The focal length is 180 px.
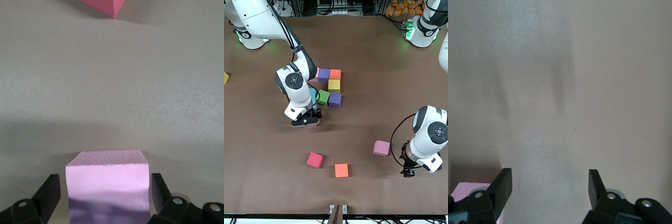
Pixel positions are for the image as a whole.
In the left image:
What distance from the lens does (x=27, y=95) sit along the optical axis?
19.0cm

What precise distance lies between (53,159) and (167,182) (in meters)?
0.118

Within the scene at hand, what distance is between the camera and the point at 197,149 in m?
0.181

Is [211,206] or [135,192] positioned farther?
[135,192]

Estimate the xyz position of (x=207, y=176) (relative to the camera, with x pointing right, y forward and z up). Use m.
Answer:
(0.098, 0.179, -0.065)

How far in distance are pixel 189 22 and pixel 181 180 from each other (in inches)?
6.49

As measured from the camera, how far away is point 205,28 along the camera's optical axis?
7.34 inches

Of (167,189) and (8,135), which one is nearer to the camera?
(167,189)

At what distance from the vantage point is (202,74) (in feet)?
0.605

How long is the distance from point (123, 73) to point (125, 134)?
2.49 inches

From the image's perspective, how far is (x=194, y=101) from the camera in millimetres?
183

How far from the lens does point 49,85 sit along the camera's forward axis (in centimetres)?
19.0

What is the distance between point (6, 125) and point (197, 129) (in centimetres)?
19.7

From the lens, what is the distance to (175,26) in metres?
0.188

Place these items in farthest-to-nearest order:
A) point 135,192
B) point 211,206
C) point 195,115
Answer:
point 195,115
point 135,192
point 211,206

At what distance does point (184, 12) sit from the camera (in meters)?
0.188

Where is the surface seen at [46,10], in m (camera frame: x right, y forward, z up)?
(-0.069, 0.194, 0.108)

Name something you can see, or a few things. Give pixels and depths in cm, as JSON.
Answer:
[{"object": "pale pink block", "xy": [106, 179], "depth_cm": 11.9}]
